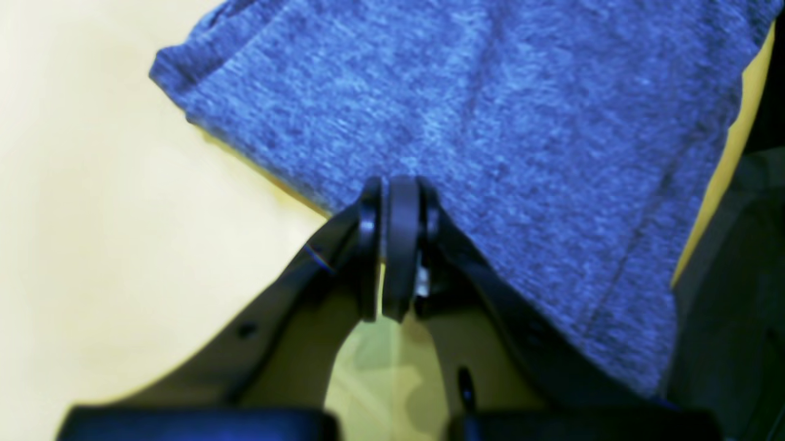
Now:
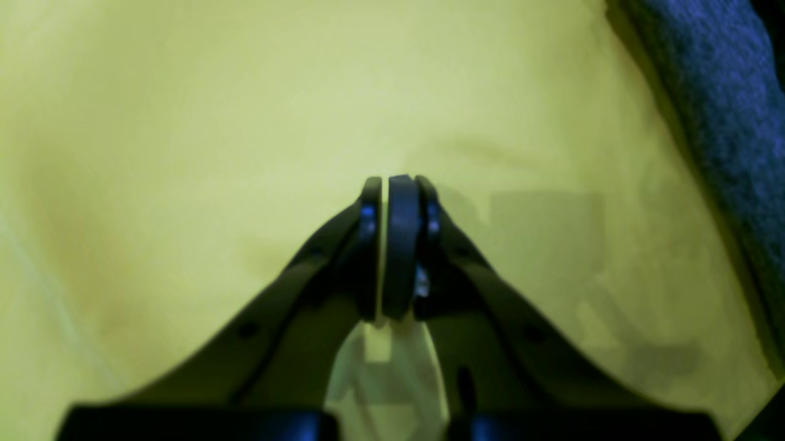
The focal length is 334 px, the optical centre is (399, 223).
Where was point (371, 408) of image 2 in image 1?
out of view
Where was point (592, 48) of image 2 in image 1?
[202, 166]
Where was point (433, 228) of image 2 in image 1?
on the gripper
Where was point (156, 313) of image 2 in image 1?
out of view
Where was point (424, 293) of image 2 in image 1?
on the gripper
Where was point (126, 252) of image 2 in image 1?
out of view
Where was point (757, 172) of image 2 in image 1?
hidden
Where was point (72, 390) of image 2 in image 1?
out of view
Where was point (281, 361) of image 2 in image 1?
on the gripper
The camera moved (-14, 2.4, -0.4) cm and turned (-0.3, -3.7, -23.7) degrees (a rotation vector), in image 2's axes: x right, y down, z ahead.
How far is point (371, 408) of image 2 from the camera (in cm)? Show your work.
Same point in image 1: out of view, so can't triangulate
Estimated depth ≈ 13.6 cm
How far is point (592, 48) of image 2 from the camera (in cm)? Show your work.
Same point in image 1: (202, 166)
Lens distortion: small
With the camera's turn undone = (202, 166) rotated by (0.3, 3.7, 23.7) degrees = (267, 98)
Shift in x = 267 − 592 = -325 px
Pixels from centre = 267 − 399 = -132 px
Depth = (focal length × move right − pixels from centre × move ahead) ÷ shift = (334 × (-14) − (-132) × (-0.4)) ÷ (-325) = (-4676 − 52.8) ÷ (-325) = -4728.8 ÷ (-325) = 14.6 cm
